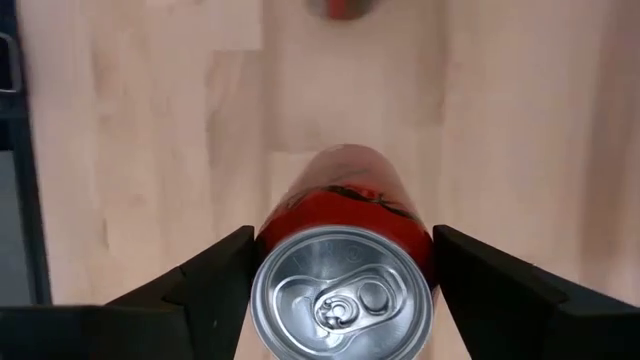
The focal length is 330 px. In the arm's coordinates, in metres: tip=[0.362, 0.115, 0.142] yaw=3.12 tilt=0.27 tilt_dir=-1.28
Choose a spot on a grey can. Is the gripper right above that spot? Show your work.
Grey can: at (343, 304)
Spot straight below the gripper: (350, 237)
Gap right in the picture: about -0.003 m
Gap up in the picture: about -0.015 m
Picture right, in the arm's axes = (cos(yaw), sin(yaw)) = (cos(3.12), sin(3.12)) = (-1.000, 0.022)
Picture up, in the arm's axes = (-sin(yaw), cos(yaw)) = (-0.022, -1.000)
Move = gap right * picture right + gap up * picture up = -0.003 * (-1.000, 0.022) + (-0.015) * (-0.022, -1.000) = (0.003, 0.015) m
Goal = tip + move = (0.362, 0.115) + (0.003, 0.015) = (0.365, 0.130) m
Distance to move = sqrt(0.003^2 + 0.015^2) = 0.015 m
Lined up (within 0.02 m)? 0.015 < 0.02, so yes
